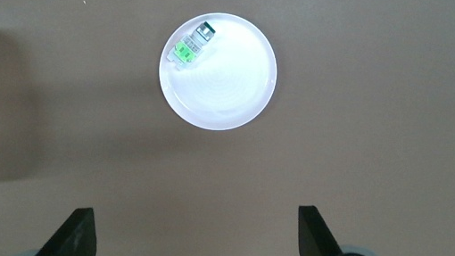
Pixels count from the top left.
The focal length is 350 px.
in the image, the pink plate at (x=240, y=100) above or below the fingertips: above
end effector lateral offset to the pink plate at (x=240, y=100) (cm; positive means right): 4.8
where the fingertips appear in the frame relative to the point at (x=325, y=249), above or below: above
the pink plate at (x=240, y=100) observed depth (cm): 56.0
